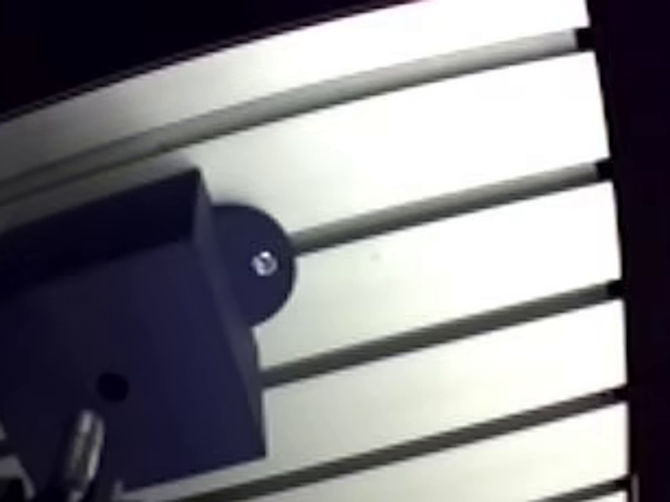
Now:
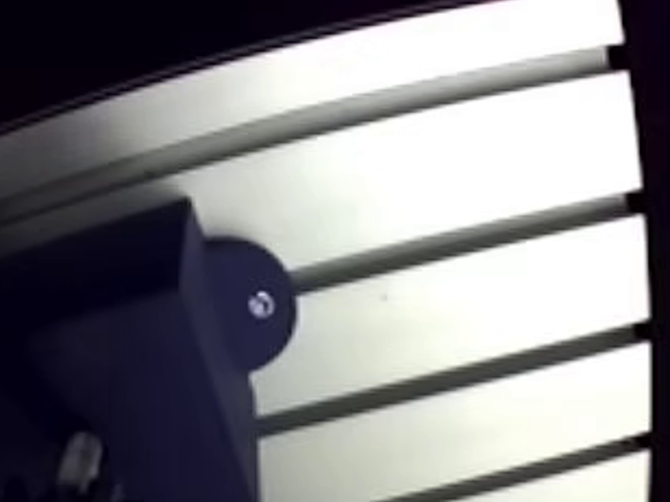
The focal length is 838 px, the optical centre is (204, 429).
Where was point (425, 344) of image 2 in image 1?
[414, 301]
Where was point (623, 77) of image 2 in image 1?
[589, 55]
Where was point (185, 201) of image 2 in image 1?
[195, 170]
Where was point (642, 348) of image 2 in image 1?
[615, 305]
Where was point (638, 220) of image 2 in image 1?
[607, 186]
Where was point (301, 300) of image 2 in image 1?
[300, 260]
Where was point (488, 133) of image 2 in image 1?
[467, 108]
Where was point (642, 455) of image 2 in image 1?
[620, 407]
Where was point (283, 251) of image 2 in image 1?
[283, 215]
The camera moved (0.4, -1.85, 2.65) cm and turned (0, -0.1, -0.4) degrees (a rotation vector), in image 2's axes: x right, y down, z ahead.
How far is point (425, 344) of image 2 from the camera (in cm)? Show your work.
Match in image 1: (414, 301)
Lens distortion: too large to triangulate
Estimated depth ≈ 27.5 cm
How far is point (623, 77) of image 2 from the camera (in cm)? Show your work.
Match in image 1: (589, 55)
Lens distortion: too large to triangulate
Estimated depth ≈ 22.0 cm
